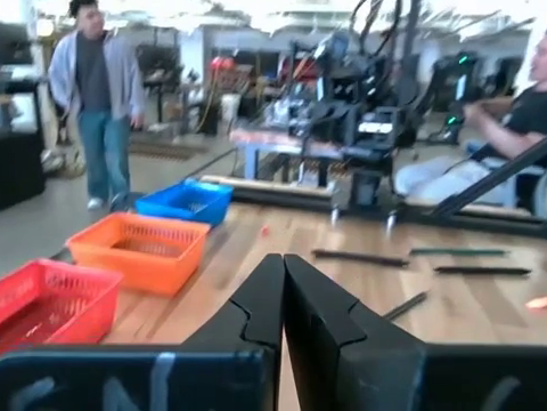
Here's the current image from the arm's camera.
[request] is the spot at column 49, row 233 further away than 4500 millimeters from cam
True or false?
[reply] false
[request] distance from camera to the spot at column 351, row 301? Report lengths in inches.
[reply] Roughly 2.9 inches from the viewpoint.
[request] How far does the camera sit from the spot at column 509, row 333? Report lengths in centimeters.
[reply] Depth: 41.8 centimeters.
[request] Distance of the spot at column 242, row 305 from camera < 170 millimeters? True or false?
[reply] true
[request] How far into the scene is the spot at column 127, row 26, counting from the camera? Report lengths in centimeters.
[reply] It's about 460.7 centimeters away.
